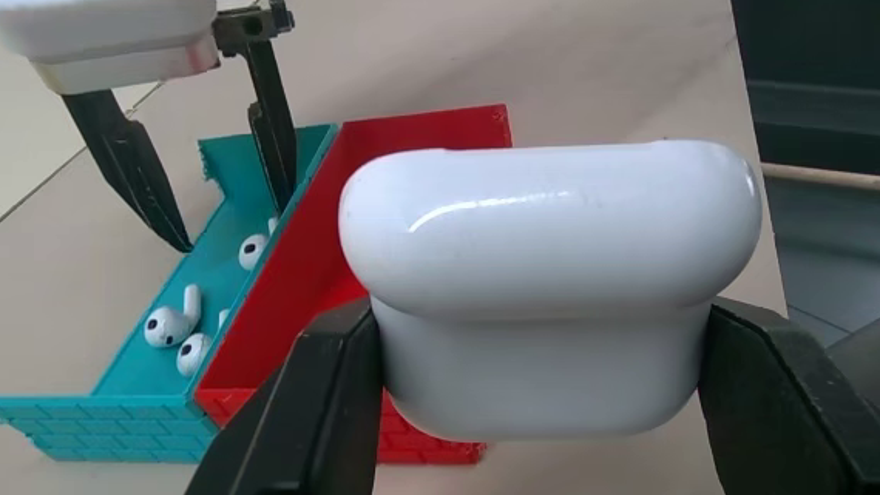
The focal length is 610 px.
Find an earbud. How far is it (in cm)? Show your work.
Pixel: (167, 327)
Endpoints: (147, 342), (200, 302)
Apparent size = sqrt((200 - 147)^2 + (342 - 302)^2) = 66 px
True size: about 2.3 cm
Distance = focal length * true size / apparent size = 610 * 2.3 / 66 = 21.3 cm
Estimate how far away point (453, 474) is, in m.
0.155
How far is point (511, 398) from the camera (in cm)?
9.0
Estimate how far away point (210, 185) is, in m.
0.291
